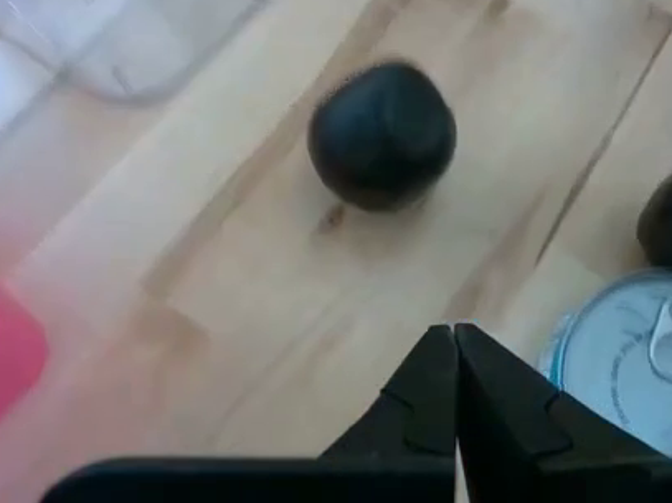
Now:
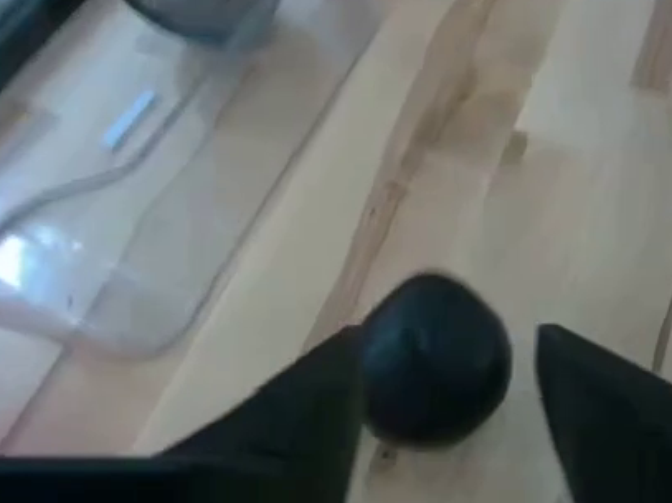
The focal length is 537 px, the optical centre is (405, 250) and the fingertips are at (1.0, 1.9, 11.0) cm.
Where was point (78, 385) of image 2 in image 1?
[62, 115]
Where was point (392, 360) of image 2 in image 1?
[353, 118]
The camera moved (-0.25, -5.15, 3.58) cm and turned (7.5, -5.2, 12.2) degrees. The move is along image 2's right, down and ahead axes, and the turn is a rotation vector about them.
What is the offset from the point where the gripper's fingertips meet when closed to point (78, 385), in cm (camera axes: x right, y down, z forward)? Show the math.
Same point in image 1: (62, 115)
Lens distortion: small
Corrected for the turn = (62, 115) rotated by (-7.5, 5.2, -12.2) degrees = (119, 257)
Parallax in y = 257 - 385 = -128 px
Pixels from centre = 257 - 250 = 7 px
Depth = (focal length * move down - pixels from centre * move ahead) / parallax = (537 * (-5.15) - 7 * 3.58) / (-128) = (-2765.55 - 25.06) / (-128) = -2790.61 / (-128) = 21.8 cm
Right of the camera ≈ -13.4 cm
Down from the camera ≈ 5.6 cm
Offset = (right, down, depth) - fingertips = (-13.4, 5.6, 21.8) - (1.0, 1.9, 11.0) = (-14.4, 3.7, 10.8) cm
If I closed now, would that point be between the fingertips? no
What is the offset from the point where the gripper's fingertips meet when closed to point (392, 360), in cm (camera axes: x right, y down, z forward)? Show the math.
Same point in image 1: (353, 118)
Lens distortion: small
Corrected for the turn = (353, 118) rotated by (-7.5, 5.2, -12.2) degrees = (384, 199)
Parallax in y = 199 - 360 = -161 px
Pixels from centre = 199 - 250 = -51 px
Depth = (focal length * move down - pixels from centre * move ahead) / parallax = (537 * (-5.15) - (-51) * 3.58) / (-161) = (-2765.55 - (-182.58)) / (-161) = -2582.97 / (-161) = 16.0 cm
Right of the camera = (x - centre x) * depth / focal length = (392 - 405) * 16.0 / 537 = -0.4 cm
Down from the camera = (y - centre y) * depth / focal length = (360 - 250) * 16.0 / 537 = 3.3 cm
Offset = (right, down, depth) - fingertips = (-0.4, 3.3, 16.0) - (1.0, 1.9, 11.0) = (-1.4, 1.4, 5.0) cm
If I closed now, would that point be between the fingertips? no
